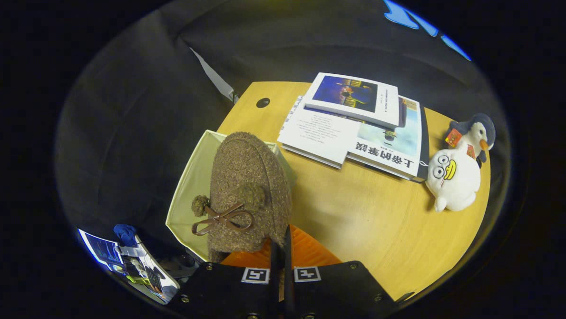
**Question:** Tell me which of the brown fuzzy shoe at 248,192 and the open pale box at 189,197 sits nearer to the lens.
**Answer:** The closer one is the brown fuzzy shoe.

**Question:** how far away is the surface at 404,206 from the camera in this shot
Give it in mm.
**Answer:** The depth is 276 millimetres.

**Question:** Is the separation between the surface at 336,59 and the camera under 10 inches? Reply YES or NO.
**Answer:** NO

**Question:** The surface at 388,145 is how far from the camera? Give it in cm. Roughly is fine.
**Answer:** The camera is 28 centimetres from the surface at 388,145.

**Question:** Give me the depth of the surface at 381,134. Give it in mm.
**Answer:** The camera is 300 millimetres from the surface at 381,134.

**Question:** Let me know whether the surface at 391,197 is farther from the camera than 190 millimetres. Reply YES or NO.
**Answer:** YES

